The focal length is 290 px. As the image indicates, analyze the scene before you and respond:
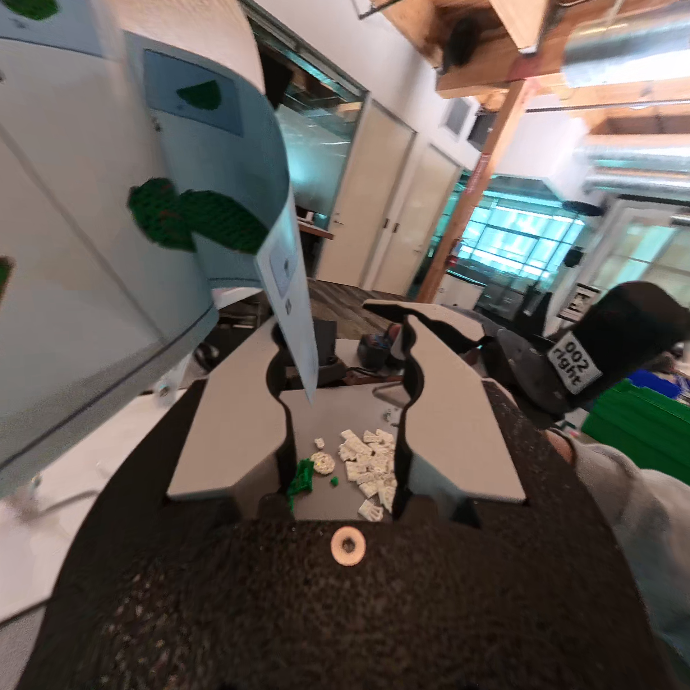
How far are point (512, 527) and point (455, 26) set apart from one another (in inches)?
203.52

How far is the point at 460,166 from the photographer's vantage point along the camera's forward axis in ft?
16.10

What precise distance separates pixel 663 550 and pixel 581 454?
0.08 m

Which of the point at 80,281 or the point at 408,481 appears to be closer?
the point at 408,481

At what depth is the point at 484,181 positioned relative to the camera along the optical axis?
349.8cm

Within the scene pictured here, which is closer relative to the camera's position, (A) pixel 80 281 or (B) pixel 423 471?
(B) pixel 423 471

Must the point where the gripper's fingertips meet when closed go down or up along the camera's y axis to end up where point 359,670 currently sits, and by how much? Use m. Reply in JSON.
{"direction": "down", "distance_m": 0.058}

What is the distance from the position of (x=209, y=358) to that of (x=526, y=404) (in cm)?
40.8

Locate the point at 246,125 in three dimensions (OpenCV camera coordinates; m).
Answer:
(-0.048, -0.108, 0.142)

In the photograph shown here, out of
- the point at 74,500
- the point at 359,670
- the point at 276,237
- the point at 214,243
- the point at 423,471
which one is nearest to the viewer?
the point at 359,670

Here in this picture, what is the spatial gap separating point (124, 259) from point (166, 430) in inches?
3.00

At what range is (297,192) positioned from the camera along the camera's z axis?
3.83 m

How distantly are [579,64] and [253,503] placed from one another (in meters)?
3.65

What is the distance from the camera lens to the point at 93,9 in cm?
11.5

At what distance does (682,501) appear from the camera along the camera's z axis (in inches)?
9.35

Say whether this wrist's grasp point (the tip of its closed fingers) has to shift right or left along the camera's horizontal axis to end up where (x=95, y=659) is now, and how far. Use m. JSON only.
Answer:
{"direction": "left", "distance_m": 0.033}

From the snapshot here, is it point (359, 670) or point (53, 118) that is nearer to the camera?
point (359, 670)

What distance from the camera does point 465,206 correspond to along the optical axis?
11.799 ft

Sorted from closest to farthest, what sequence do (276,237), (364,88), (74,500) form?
(276,237)
(74,500)
(364,88)

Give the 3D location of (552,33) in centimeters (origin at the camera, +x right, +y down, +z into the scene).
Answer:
(206.9, -310.8, 288.6)

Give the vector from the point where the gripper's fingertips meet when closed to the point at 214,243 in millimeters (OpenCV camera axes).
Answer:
(-80, -46, 25)

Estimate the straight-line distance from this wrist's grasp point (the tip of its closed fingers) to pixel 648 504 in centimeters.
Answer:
29.3

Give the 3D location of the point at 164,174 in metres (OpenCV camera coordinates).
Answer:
(-0.083, -0.078, 0.132)

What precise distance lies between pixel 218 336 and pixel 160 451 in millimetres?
421

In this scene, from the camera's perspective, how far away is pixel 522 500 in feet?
0.20

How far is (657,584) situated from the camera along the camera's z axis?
227 millimetres

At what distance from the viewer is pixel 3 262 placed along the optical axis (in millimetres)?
82
